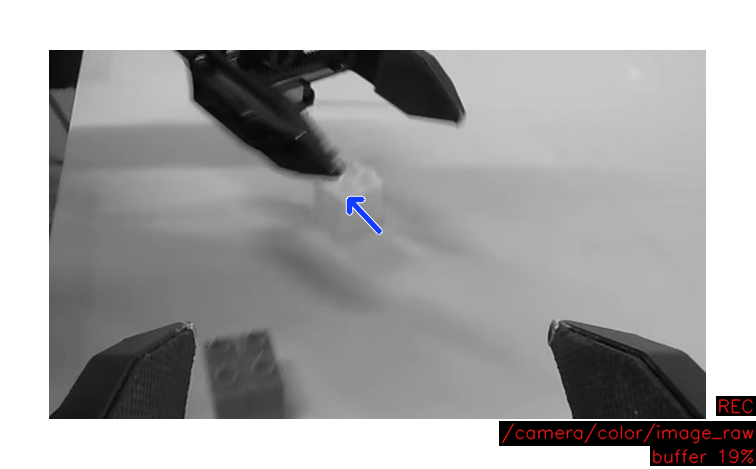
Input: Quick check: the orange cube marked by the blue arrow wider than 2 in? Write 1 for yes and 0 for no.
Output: 0
